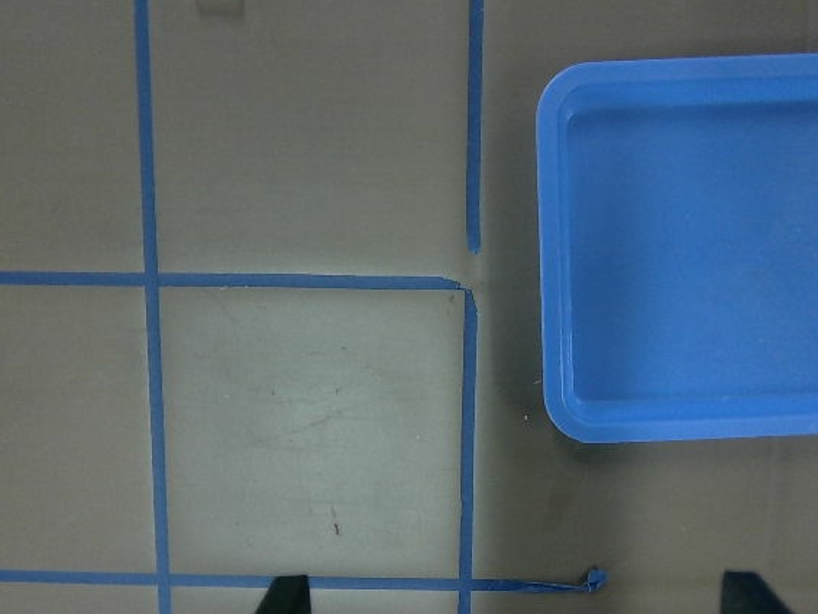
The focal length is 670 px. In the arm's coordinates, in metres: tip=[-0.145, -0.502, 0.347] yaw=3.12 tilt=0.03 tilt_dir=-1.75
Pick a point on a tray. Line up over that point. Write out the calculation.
Tray: at (739, 251)
Spot straight below the gripper: (485, 374)
Error right in the picture ≈ 0.191 m
Error up in the picture ≈ 0.090 m
Picture right, in the arm's axes = (cos(yaw), sin(yaw)) = (cos(3.12), sin(3.12)) = (-1.000, 0.022)
Picture up, in the arm's axes = (-sin(yaw), cos(yaw)) = (-0.022, -1.000)
Move = error right × picture right + error up × picture up = 0.191 × (-1.000, 0.022) + 0.090 × (-0.022, -1.000) = (-0.193, -0.086) m
New position = tip + move = (-0.145, -0.502) + (-0.193, -0.086) = (-0.338, -0.588) m
Length of the move = √((-0.193)² + (-0.086)²) = 0.211 m
Lined up to begin with (within 0.02 m)? 0.211 ≥ 0.02, so no
